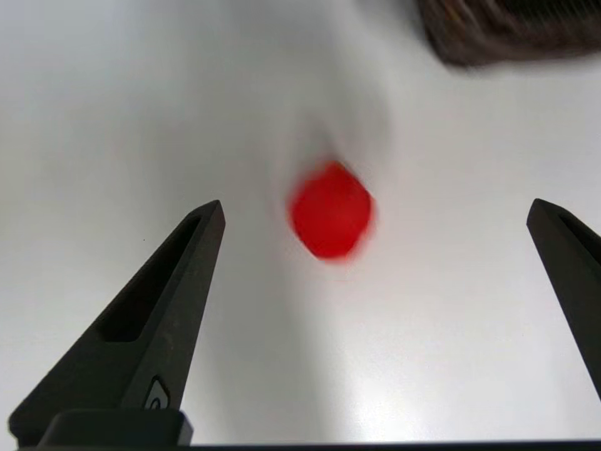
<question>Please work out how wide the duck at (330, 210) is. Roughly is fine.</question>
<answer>42 millimeters</answer>
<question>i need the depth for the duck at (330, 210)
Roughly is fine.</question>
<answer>195 millimeters</answer>
